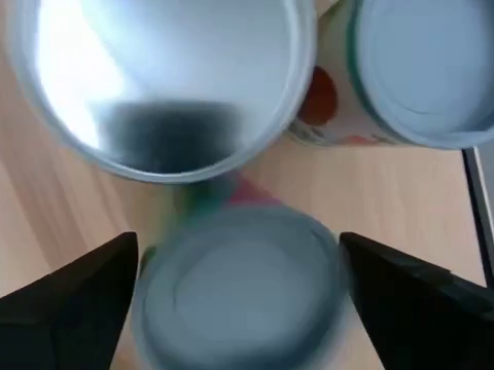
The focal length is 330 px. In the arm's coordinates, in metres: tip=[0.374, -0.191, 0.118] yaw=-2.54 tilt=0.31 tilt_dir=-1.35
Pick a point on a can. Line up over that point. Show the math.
Can: at (427, 73)
Spot straight below the gripper: (244, 243)
Gap right in the image: about 0.052 m
Gap up in the image: about 0.053 m
Image right, in the arm's axes = (cos(yaw), sin(yaw)) = (cos(-2.54), sin(-2.54)) = (-0.824, -0.566)
Image up, in the arm's axes = (-sin(yaw), cos(yaw)) = (0.566, -0.824)
Move = gap right * image right + gap up * image up = 0.052 * (-0.824, -0.566) + 0.053 * (0.566, -0.824) = (-0.013, -0.073) m
New position = tip + move = (0.374, -0.191) + (-0.013, -0.073) = (0.361, -0.264) m
Length of the move = sqrt((-0.013)^2 + (-0.073)^2) = 0.074 m
Lined up before moving (within 0.02 m)? 0.074 >= 0.02, so no
